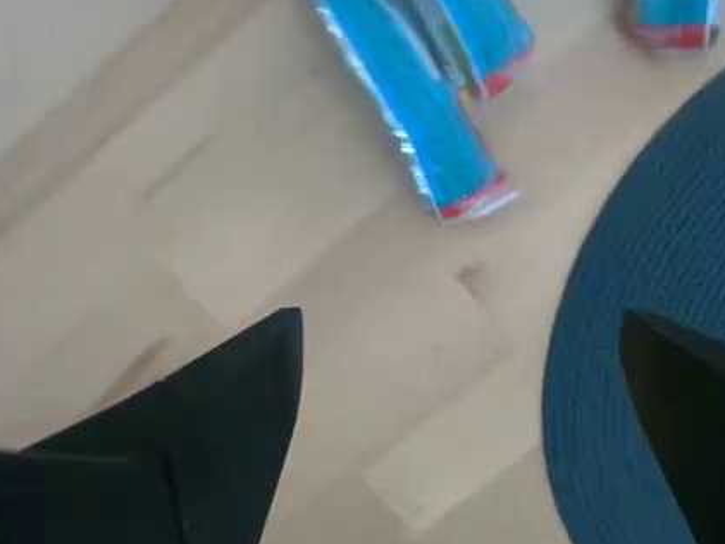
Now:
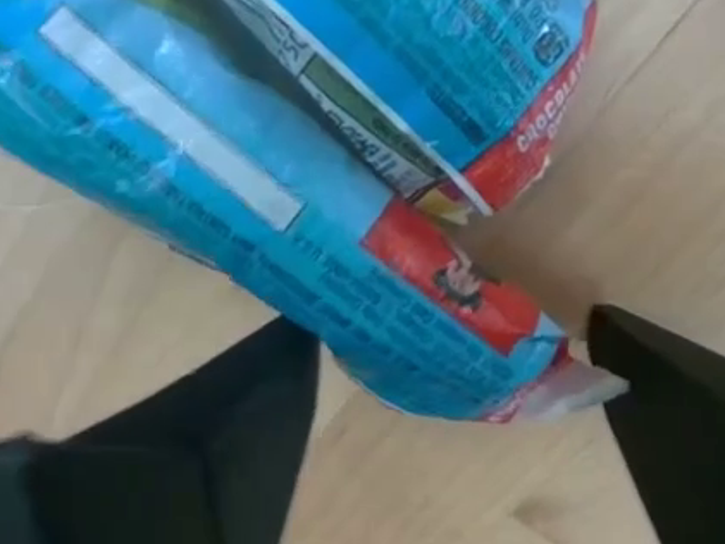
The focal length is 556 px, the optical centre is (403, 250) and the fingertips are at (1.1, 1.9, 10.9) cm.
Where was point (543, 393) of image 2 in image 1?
[483, 199]
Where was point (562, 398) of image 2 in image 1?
[490, 203]
